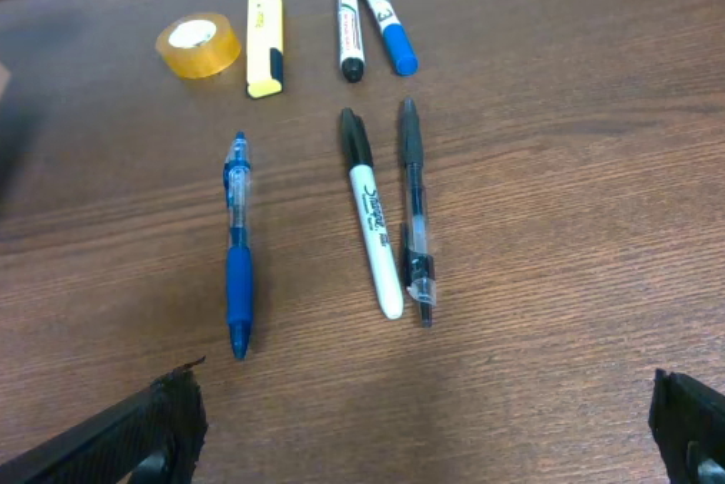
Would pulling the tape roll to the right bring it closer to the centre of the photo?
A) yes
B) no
A
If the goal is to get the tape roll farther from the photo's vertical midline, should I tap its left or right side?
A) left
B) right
B
